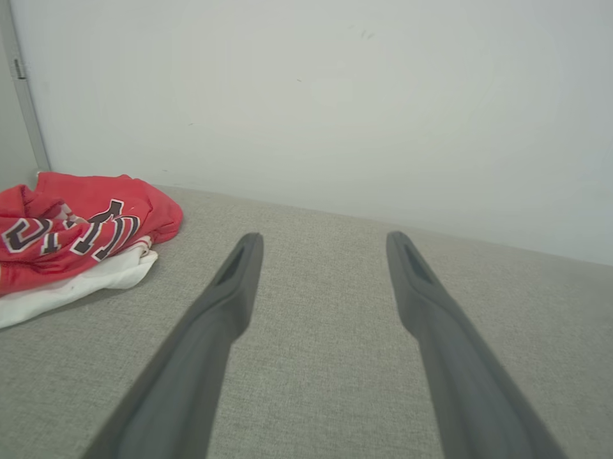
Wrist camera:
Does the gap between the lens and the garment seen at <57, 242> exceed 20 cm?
yes
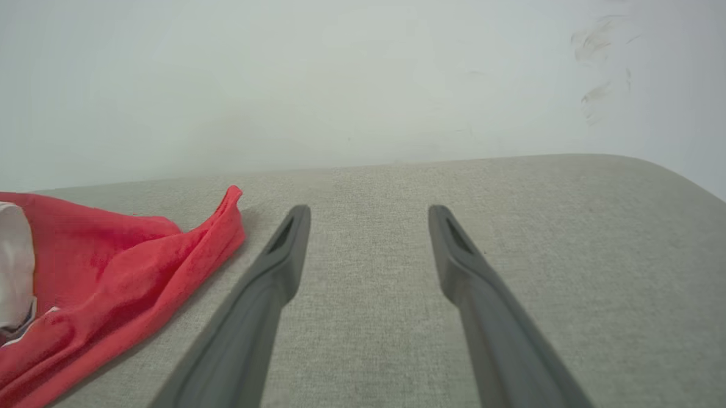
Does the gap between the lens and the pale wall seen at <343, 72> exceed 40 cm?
yes
